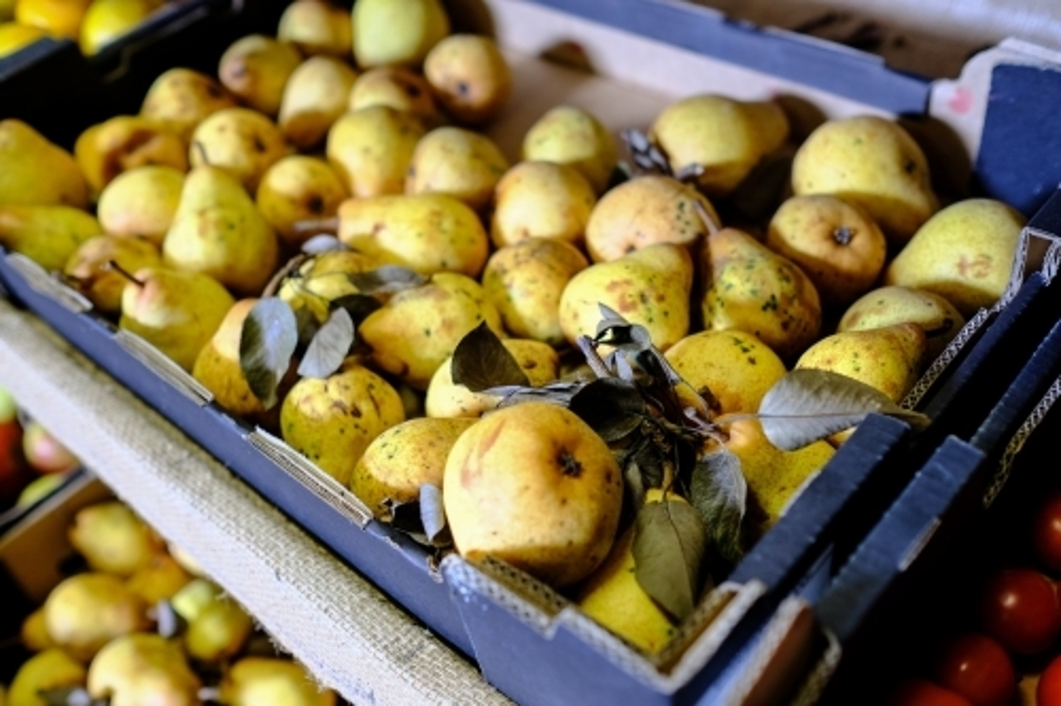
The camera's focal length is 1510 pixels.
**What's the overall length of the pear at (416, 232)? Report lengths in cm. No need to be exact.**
about 8 cm

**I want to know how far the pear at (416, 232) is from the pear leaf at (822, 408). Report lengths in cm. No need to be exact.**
about 28 cm

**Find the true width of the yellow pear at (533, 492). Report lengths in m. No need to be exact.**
about 0.07 m

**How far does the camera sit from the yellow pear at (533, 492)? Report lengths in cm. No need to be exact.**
about 55 cm

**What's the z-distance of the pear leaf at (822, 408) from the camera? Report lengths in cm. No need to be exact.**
about 57 cm

